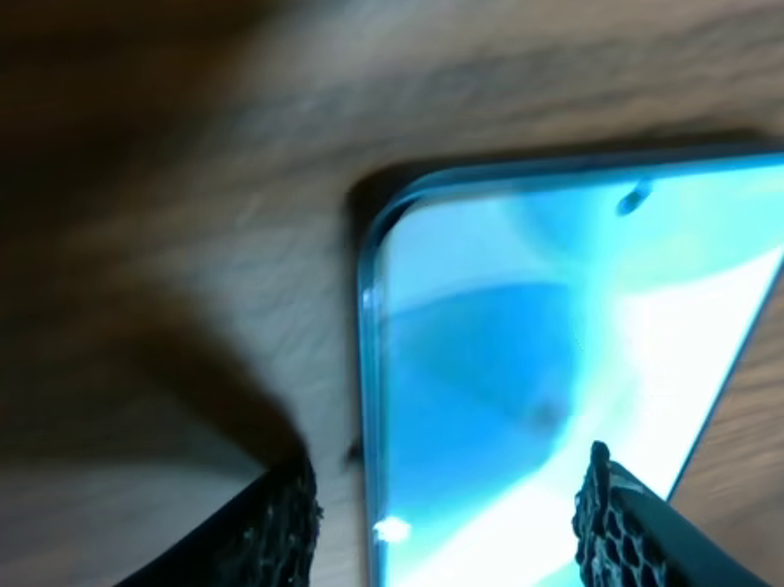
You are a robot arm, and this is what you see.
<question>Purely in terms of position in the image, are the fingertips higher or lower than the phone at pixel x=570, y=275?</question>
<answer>lower</answer>
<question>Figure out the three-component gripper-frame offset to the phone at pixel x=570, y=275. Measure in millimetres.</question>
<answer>right: 18 mm, up: 37 mm, forward: 5 mm</answer>
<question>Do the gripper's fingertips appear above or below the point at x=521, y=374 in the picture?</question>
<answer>below</answer>
